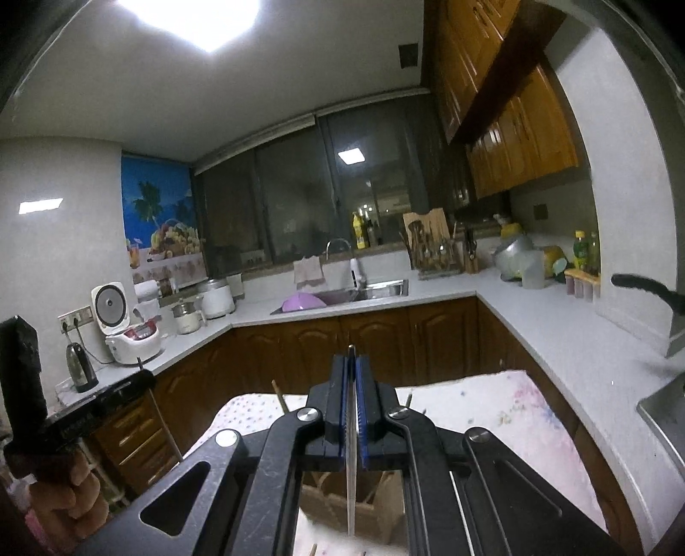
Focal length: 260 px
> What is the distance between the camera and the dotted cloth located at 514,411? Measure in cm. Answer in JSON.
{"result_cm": 41.4}
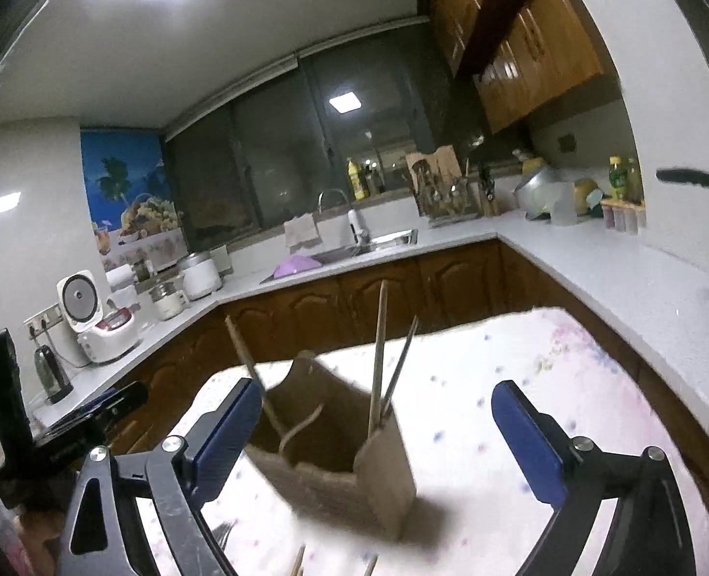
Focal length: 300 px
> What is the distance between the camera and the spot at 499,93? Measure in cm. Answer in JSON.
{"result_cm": 114.3}
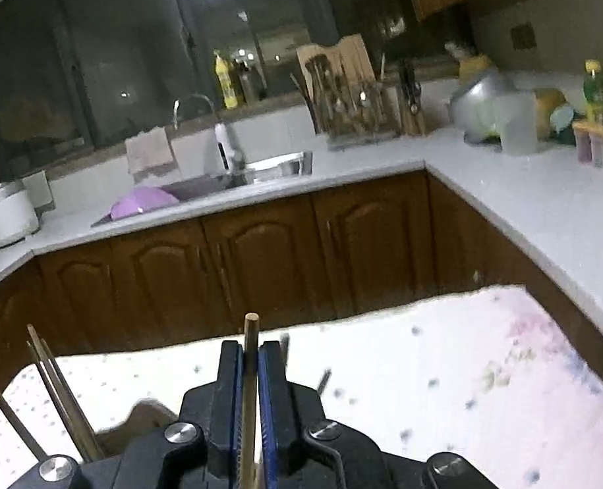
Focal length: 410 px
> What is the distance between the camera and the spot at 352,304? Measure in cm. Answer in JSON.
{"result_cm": 133.5}
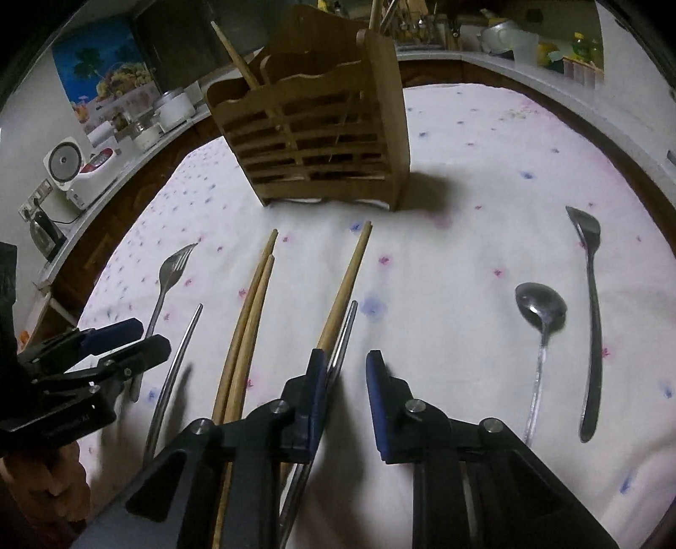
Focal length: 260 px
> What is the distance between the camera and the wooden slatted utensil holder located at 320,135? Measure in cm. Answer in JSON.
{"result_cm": 16.0}
